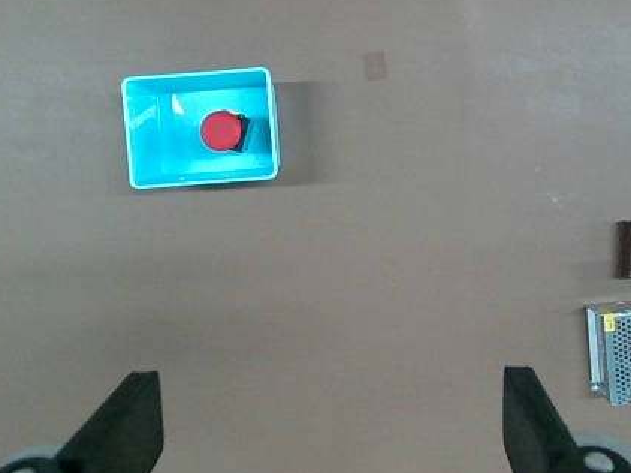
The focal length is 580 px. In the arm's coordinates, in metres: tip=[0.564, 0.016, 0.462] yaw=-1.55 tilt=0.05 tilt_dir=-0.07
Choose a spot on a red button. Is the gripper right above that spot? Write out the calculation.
Red button: pixel (223, 130)
Where the gripper would land: (362, 204)
Offset right in the image ≈ -0.128 m
Offset up in the image ≈ 0.081 m
Image right, in the arm's axes = (cos(yaw), sin(yaw)) = (cos(-1.55), sin(-1.55)) = (0.021, -1.000)
Image up, in the arm's axes = (-sin(yaw), cos(yaw)) = (1.000, 0.021)
Move = offset right × image right + offset up × image up = -0.128 × (0.021, -1.000) + 0.081 × (1.000, 0.021) = (0.078, 0.130) m
Target = tip + move = (0.564, 0.016) + (0.078, 0.130) = (0.642, 0.146) m
Distance to move = √(0.078² + 0.130²) = 0.152 m
Lined up (within 0.02 m)? 0.152 ≥ 0.02, so no
